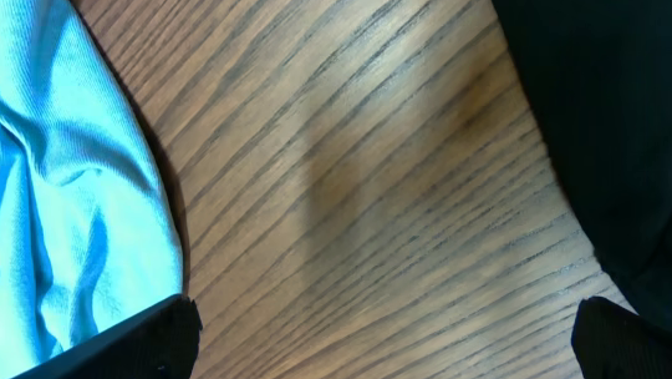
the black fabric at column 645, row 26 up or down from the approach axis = up
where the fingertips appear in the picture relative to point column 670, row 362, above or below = above
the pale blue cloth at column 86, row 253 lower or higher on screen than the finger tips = higher
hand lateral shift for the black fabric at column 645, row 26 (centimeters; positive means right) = 8
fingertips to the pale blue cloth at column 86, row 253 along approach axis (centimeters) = 8
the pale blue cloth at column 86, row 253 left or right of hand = left
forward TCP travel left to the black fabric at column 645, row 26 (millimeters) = 64
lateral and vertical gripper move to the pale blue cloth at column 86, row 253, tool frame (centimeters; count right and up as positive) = (-14, -4)
